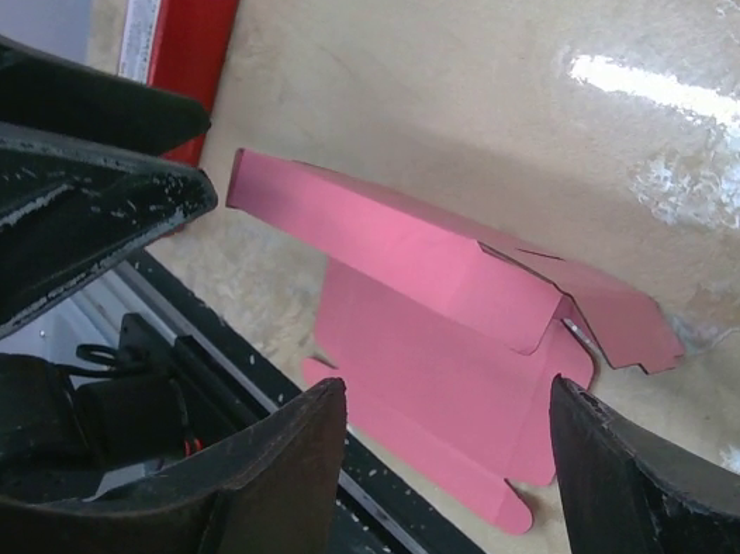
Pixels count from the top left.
Prompt: If the camera image were mistakenly flipped horizontally, would the red packet near (187, 33) appear to the left or right of the gripper?
(A) left (B) right
Response: B

Prompt: Want the red packet near (187, 33) farther from the image centre? Push it from which side, right or left?
(A) left (B) right
Response: B

